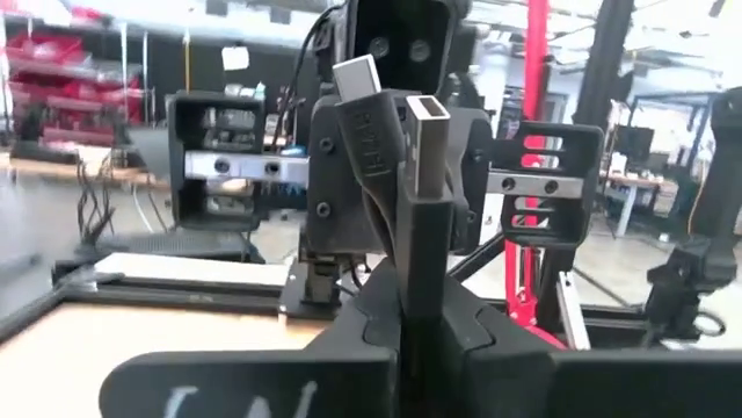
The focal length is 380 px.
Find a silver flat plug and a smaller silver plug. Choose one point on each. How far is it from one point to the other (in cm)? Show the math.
Silver flat plug: at (423, 138), depth ≈ 6.9 cm
Smaller silver plug: at (356, 77), depth ≈ 9.6 cm
Offset in the image plane ≈ 2.5 cm
Depth offset = 9.6 - 6.9 = 2.7 cm
Distance = sqrt(offset in the image plane^2 + depth offset^2) = sqrt(2.5^2 + 2.7^2) = 3.7 cm
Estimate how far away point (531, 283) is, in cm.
50.1
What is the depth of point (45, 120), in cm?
207.3
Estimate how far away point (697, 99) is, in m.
4.267
